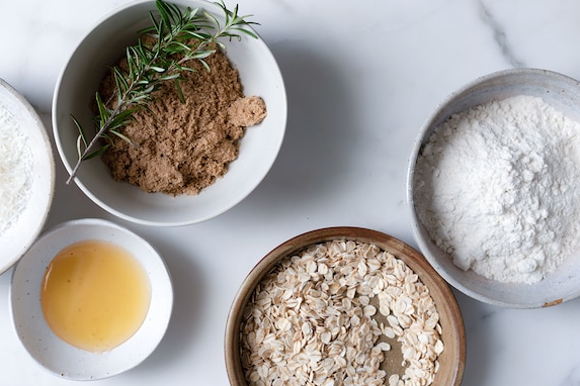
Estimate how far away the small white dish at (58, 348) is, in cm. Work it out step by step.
Edge pixels: (9, 299), (173, 299)
Real span ≈ 11.4 cm
Span in the image = 173 - 9 = 164 px
Focal length ≈ 830 px
Distance from the camera = focal length · real span / span in the image = 830 · 11.4 / 164 = 57.7 cm
